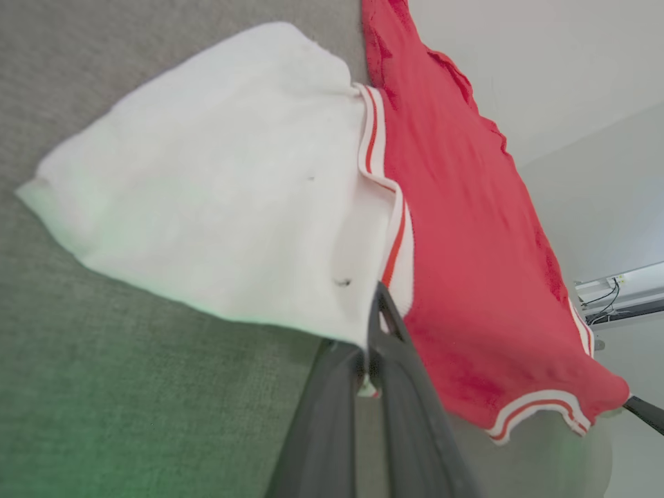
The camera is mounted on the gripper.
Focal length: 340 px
Which is nearest the camera out of the spot at pixel <384, 26> and the spot at pixel <93, 52>?
=> the spot at pixel <93, 52>
what depth is the spot at pixel <293, 142> at
Give it in millimeters.
=> about 147 mm
How far from the camera would you say the spot at pixel <473, 52> is in millimeters?
=> about 500 mm
whats closer to the camera the spot at pixel <607, 34> or the spot at pixel <154, 432>
=> the spot at pixel <154, 432>
Need depth of the spot at pixel <261, 413> from the camera. Give it in millimeters.
=> about 128 mm
need distance the spot at pixel <473, 52> to the spot at pixel <293, 142>
Give it in millimeters.
=> about 497 mm
